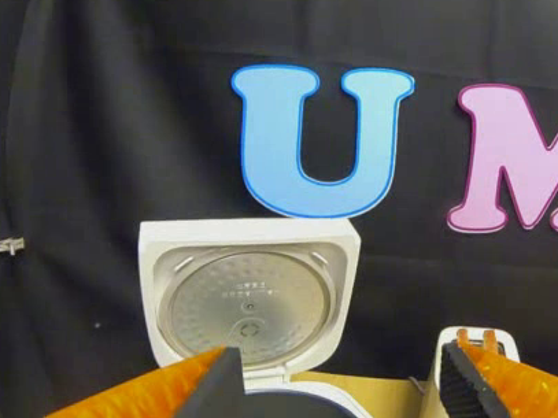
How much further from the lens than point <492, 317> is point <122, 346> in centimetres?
15.8
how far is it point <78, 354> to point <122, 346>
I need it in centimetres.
12.2
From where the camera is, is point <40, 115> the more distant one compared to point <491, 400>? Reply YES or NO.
YES
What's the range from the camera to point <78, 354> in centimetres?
91.1
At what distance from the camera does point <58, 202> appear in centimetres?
86.1
